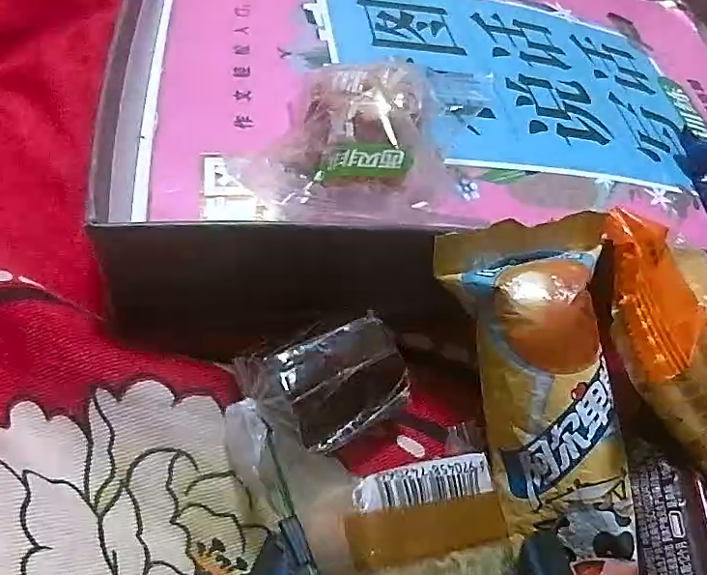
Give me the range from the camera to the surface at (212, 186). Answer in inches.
Approximately 6.1 inches.
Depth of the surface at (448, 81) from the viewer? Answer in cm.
Approximately 20.6 centimetres.
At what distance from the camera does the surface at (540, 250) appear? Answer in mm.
Approximately 120 millimetres.
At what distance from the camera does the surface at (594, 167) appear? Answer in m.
Approximately 0.196 metres.
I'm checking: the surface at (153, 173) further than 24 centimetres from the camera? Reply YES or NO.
NO.
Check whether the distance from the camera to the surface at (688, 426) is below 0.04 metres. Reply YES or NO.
NO.
